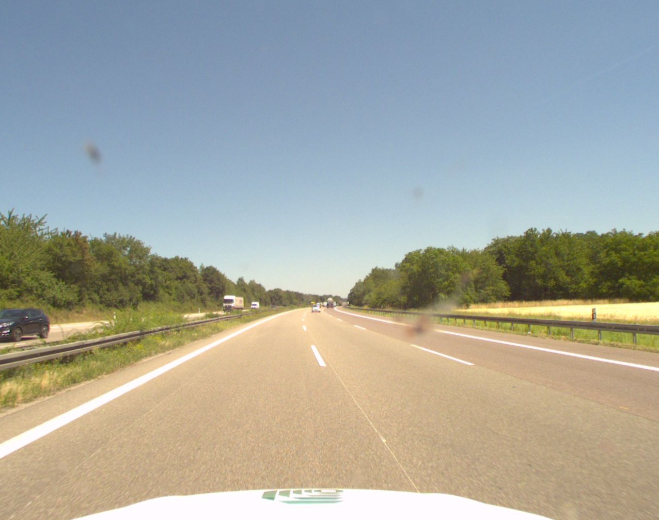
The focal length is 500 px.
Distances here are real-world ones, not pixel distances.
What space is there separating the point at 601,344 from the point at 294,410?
51.1 feet

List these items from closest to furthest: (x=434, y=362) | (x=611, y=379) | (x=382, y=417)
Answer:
1. (x=382, y=417)
2. (x=611, y=379)
3. (x=434, y=362)

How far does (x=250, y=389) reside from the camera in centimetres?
902

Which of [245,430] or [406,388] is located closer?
[245,430]

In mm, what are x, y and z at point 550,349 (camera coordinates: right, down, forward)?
(7271, 2986, 17069)

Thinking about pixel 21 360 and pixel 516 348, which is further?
pixel 516 348

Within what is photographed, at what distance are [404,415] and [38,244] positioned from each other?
61.3 meters

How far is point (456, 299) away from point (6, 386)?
242ft

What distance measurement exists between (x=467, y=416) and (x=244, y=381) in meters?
4.72

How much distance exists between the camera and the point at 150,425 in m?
6.20

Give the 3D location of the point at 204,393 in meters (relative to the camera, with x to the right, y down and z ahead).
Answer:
(-2.25, 2.35, 8.63)

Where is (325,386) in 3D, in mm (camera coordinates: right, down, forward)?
(-106, 2386, 9419)

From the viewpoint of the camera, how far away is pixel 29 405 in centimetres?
746

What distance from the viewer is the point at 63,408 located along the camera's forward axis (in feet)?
23.5

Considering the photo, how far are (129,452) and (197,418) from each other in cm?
165

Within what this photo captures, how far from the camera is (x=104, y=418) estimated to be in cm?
660

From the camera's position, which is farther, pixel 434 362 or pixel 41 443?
pixel 434 362

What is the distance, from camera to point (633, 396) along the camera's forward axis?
839 centimetres

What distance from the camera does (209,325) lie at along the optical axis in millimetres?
29926

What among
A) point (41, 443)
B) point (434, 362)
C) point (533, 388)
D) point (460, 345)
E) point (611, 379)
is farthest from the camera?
point (460, 345)

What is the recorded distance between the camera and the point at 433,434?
19.2 ft

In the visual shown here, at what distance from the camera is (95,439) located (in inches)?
220

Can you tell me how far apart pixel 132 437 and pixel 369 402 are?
12.1 ft
